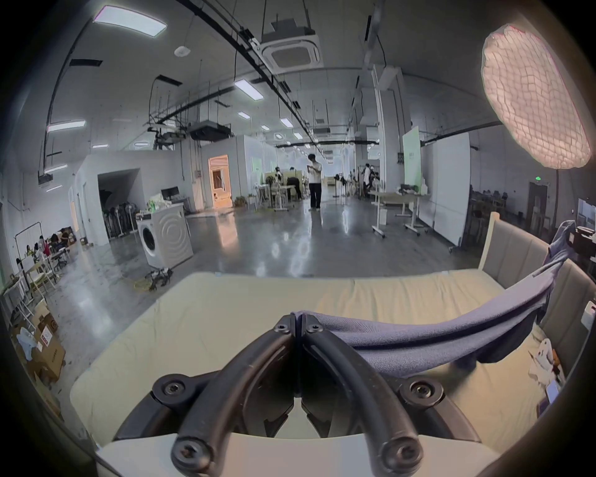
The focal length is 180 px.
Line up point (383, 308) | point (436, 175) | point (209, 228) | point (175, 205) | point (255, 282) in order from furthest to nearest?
point (209, 228) → point (436, 175) → point (175, 205) → point (255, 282) → point (383, 308)

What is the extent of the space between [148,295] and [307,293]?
187.0 cm

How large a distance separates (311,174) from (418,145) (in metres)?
2.890

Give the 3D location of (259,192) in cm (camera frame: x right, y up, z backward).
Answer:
(-143.2, 174.0, -637.1)

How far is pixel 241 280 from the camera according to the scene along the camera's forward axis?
954 millimetres

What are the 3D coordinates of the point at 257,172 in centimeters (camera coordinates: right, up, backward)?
(-165.7, 271.2, -674.8)

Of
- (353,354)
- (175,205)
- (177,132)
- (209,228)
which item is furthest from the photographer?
(177,132)

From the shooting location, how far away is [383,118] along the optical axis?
4.284 meters

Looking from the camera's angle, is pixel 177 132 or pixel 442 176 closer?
pixel 442 176

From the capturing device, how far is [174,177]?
5.818 m

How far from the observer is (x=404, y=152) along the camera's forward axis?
3440 millimetres

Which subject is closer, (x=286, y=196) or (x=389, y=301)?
(x=389, y=301)

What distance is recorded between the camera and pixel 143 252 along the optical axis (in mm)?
2638

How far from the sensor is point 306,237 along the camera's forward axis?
3033 mm

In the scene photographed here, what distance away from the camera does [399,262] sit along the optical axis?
1.905 metres

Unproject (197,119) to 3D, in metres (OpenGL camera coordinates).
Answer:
(-3.844, 4.576, -5.023)

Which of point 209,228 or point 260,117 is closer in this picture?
point 209,228

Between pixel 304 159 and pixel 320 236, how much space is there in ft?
15.349

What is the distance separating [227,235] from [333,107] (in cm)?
644.5

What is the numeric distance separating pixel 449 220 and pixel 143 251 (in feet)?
18.710

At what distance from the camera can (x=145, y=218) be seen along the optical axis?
68.02 inches

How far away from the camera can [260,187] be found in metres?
6.201

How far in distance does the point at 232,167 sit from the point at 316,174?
367.2cm
